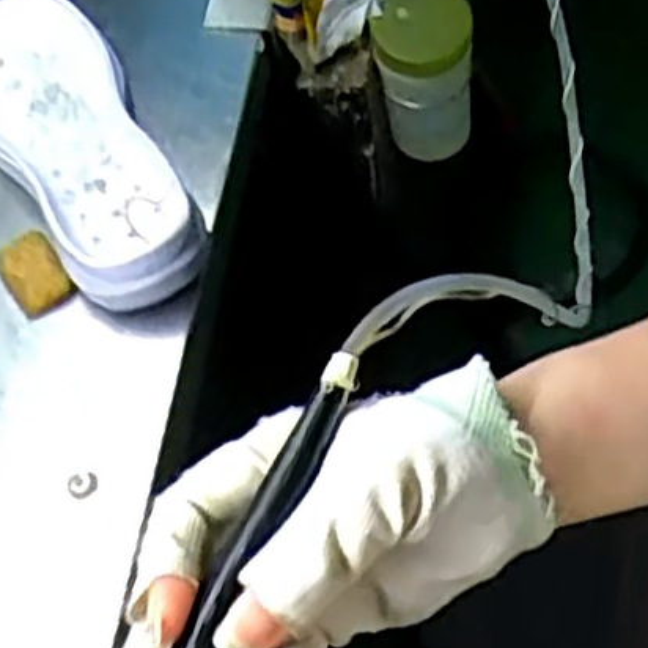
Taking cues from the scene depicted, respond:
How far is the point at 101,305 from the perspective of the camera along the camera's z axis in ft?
2.08

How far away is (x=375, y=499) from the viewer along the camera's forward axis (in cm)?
30.7

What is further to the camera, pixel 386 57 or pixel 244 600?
pixel 386 57

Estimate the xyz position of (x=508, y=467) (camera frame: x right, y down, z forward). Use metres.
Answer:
(0.057, 0.044, 0.329)

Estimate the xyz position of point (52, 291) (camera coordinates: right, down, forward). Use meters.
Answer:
(-0.157, -0.020, 0.634)

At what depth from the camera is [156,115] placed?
731 mm

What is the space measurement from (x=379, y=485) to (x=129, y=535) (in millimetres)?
298

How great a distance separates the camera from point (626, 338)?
1.232 ft

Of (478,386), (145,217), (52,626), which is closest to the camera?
(478,386)

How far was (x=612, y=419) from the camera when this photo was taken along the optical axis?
34.9 centimetres

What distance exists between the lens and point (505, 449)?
1.079ft

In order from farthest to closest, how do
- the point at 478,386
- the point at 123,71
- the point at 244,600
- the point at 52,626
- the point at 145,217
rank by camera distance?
the point at 123,71 → the point at 145,217 → the point at 52,626 → the point at 478,386 → the point at 244,600

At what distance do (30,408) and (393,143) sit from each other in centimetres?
38.5

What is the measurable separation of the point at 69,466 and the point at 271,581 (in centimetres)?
32.1

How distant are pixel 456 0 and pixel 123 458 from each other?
41.5cm

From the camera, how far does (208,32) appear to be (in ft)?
2.46

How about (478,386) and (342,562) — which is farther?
(478,386)

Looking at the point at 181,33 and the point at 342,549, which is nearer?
the point at 342,549

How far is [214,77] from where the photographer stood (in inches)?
28.73

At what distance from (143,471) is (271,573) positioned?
0.30 m

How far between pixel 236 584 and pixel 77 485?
308 millimetres

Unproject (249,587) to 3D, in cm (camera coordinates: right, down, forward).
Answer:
(-2.0, 7.0, 29.8)

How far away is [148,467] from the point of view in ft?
1.95
